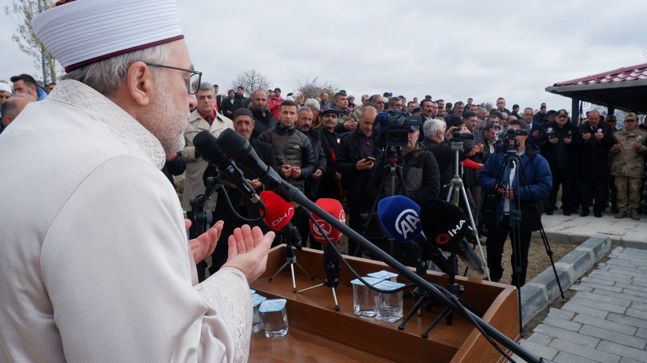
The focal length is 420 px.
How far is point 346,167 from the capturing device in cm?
593

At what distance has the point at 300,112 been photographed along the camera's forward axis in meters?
6.37

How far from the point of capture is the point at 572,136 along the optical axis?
964 centimetres

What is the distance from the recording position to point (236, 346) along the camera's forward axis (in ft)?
3.45

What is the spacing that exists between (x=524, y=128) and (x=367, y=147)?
6.91ft

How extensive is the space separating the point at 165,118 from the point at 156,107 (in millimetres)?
41

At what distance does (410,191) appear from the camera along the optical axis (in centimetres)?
496

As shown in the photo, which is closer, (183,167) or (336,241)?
(336,241)

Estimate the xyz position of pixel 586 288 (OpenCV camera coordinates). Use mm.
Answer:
(3466, 1413, 5423)

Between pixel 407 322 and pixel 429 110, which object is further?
pixel 429 110

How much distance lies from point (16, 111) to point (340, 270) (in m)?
3.80

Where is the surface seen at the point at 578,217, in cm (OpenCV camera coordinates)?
(601, 85, 969)

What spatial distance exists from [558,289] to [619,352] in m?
1.56

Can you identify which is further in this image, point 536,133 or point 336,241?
point 536,133

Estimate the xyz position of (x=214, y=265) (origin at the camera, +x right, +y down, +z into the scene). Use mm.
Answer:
(-1307, 1006, 5062)

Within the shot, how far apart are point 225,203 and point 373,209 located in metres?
1.80

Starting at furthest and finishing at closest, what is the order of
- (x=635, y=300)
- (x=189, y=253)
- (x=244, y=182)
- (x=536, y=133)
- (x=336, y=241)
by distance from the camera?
(x=536, y=133) → (x=635, y=300) → (x=336, y=241) → (x=244, y=182) → (x=189, y=253)

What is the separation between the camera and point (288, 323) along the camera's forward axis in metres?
2.11

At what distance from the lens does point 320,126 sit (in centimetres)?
782

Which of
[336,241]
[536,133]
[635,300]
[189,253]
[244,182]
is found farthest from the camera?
[536,133]

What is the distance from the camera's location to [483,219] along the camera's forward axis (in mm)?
5123

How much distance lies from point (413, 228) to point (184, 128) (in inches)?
46.7

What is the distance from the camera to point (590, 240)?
722cm
